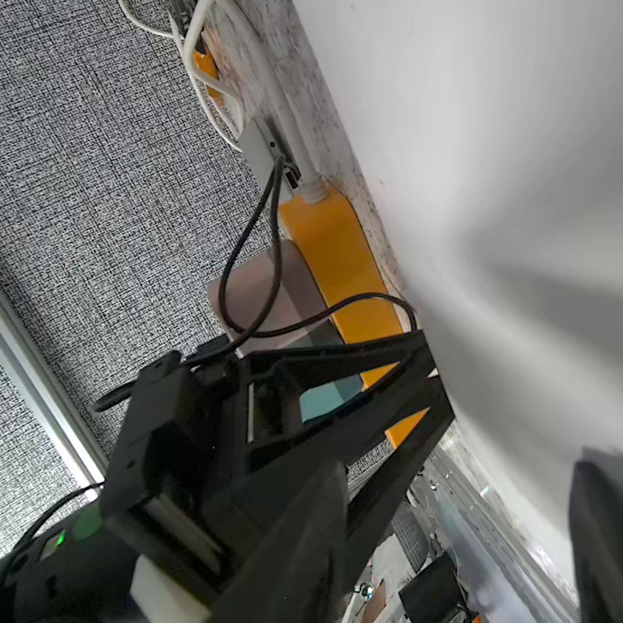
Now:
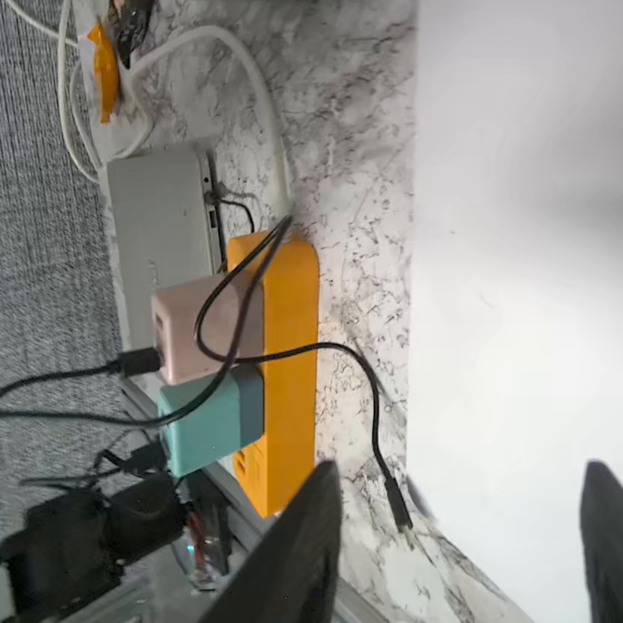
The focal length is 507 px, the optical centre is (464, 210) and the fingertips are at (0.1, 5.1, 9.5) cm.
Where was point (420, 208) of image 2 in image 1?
[359, 157]
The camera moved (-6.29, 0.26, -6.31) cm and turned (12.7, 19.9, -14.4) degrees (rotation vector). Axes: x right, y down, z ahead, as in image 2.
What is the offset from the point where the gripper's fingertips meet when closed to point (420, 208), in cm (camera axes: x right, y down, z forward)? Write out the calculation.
In image 1: (359, 157)
Lens distortion: small
With the camera's turn undone = (359, 157) rotated by (-12.7, -19.9, 14.4) degrees = (160, 218)
Shift in x = 160 - 420 = -260 px
Pixels from centre = 160 - 464 = -304 px
Depth = (focal length · move right - pixels from centre · move ahead) / shift = (507 · (-6.29) - (-304) · (-6.31)) / (-260) = (-3189.03 - 1918.24) / (-260) = -5107.27 / (-260) = 19.6 cm
Right of the camera = (x - centre x) · depth / focal length = (420 - 464) · 19.6 / 507 = -1.7 cm
Down from the camera = (y - centre y) · depth / focal length = (208 - 210) · 19.6 / 507 = -0.1 cm
From the fingertips = (right, down, depth) - fingertips = (-1.7, -0.1, 19.6) - (0.1, 5.1, 9.5) = (-1.8, -5.2, 10.1) cm
Is that point where the fingertips would close? no
